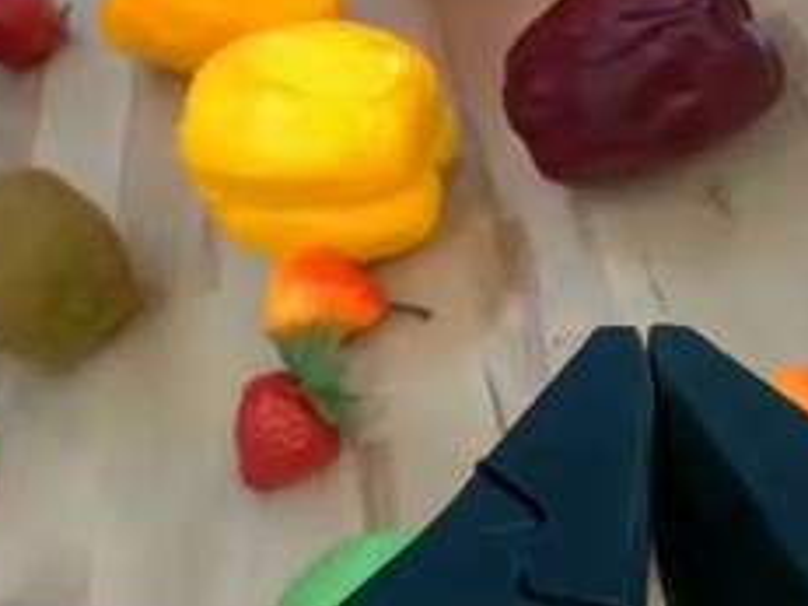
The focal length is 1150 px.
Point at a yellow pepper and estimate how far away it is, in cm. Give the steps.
Pixel: (320, 117)
Edges: (180, 128), (455, 149)
Apparent size = sqrt((455 - 180)^2 + (149 - 128)^2) = 276 px
Real size ≈ 8.6 cm
Distance from the camera = focal length * real size / apparent size = 1150 * 8.6 / 276 = 35.8 cm
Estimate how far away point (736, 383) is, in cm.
9.1
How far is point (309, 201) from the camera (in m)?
0.349
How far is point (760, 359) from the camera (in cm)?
31.7
